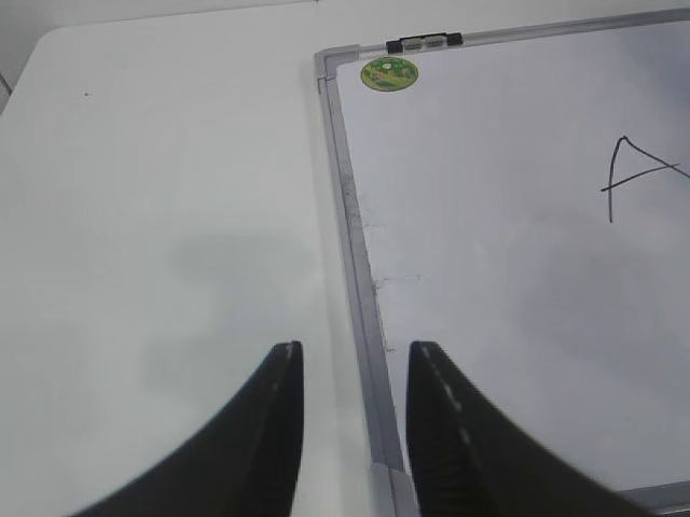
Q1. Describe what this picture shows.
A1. A grey-framed whiteboard with a green oval sticker and some dark pen lines lies on a white surface, with two dark gripper fingers at the bottom of the view.

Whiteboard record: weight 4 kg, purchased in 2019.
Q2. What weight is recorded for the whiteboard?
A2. 4 kg

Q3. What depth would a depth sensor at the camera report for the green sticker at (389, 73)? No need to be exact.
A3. The depth is 20 inches.

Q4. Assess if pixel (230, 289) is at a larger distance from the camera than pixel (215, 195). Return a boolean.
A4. false

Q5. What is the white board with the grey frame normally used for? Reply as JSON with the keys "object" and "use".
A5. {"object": "whiteboard", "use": "writing and drawing with erasable markers"}

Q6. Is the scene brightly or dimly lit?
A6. The scene is brightly lit.

